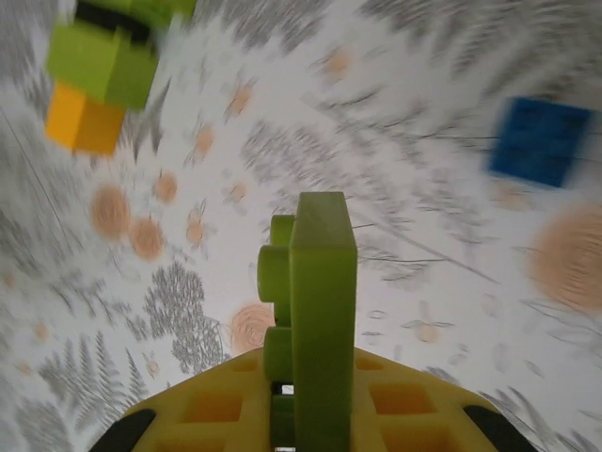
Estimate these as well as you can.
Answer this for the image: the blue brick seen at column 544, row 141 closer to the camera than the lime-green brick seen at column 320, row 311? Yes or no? no
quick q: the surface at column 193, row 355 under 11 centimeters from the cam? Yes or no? no
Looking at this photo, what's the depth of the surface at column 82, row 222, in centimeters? The depth is 28.2 centimeters.
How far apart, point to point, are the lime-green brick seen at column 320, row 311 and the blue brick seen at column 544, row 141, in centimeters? Close to 13.7 centimeters.
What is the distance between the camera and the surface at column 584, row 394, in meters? It's roughly 0.160 meters from the lens.
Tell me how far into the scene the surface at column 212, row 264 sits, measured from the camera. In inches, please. Maybe 9.3 inches.
